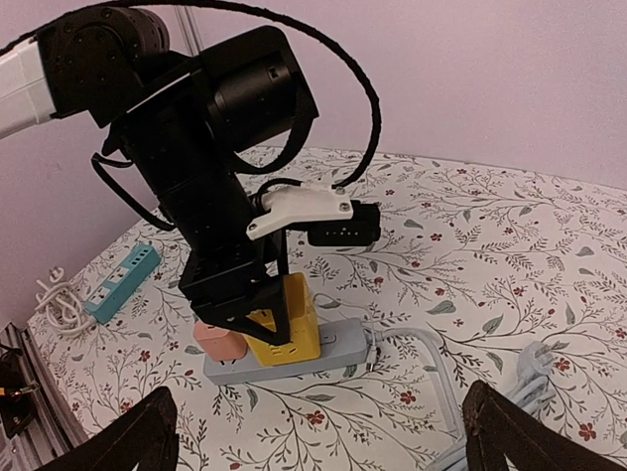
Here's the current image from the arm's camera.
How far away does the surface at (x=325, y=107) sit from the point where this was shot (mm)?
694 mm
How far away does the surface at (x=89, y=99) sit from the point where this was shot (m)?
0.150 m
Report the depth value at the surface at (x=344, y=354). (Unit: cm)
31.1 cm
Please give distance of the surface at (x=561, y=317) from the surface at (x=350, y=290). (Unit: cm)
25.6 cm
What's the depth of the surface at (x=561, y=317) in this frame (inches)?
11.7 in
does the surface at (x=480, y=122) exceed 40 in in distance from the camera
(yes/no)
no
